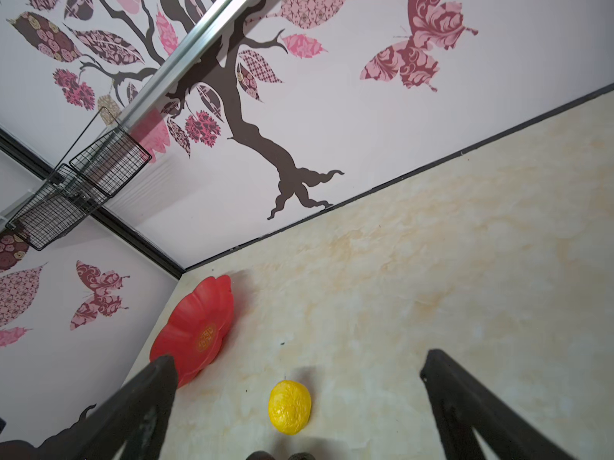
- Measured side to side, is the yellow pear larger than 5 inches?
- No.
- From where this photo was taken, how far away is the yellow pear in inches?
- 12.9 inches.
